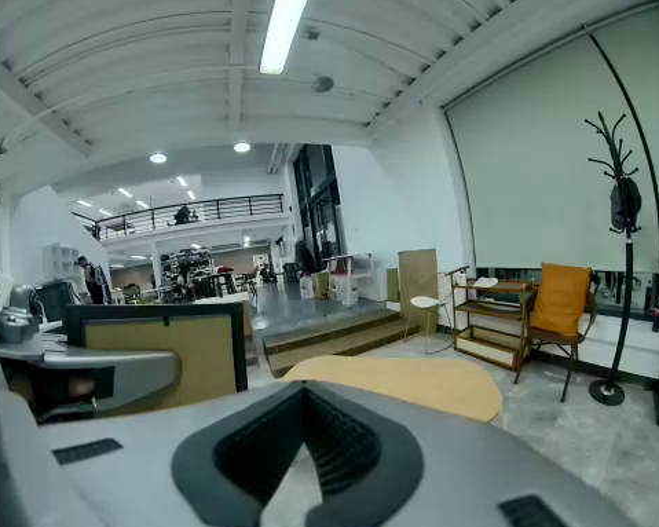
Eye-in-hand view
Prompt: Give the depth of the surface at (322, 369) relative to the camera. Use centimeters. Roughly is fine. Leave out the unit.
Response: 105

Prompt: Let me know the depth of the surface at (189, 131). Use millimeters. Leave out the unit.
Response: 1902

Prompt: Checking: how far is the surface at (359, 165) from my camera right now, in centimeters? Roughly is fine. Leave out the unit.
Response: 340

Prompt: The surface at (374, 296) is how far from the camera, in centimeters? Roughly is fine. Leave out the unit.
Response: 320

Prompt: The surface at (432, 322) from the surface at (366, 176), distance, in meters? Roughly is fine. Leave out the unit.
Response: 2.38

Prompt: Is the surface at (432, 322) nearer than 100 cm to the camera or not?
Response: no

